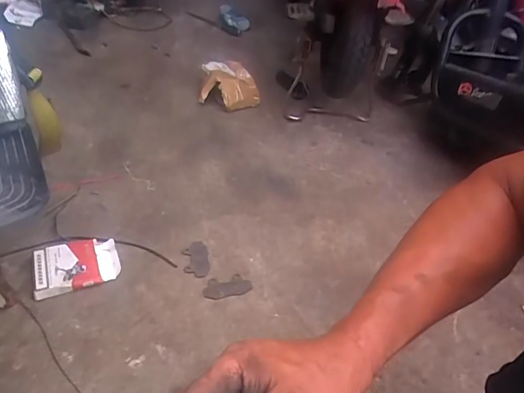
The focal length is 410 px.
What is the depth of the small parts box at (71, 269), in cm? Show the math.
Edges: (33, 277), (118, 254)
Actual span ≈ 13.7 cm
Apparent span = √((118 - 33)² + (277 - 254)²) = 88 px
Distance = focal length · actual span / apparent span = 410 · 13.7 / 88 = 63.8 cm
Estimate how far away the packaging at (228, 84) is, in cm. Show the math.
Edges: (199, 96), (259, 96)
Actual span ≈ 16.0 cm
Apparent span = 259 - 199 = 60 px
Distance = focal length · actual span / apparent span = 410 · 16.0 / 60 = 109.3 cm
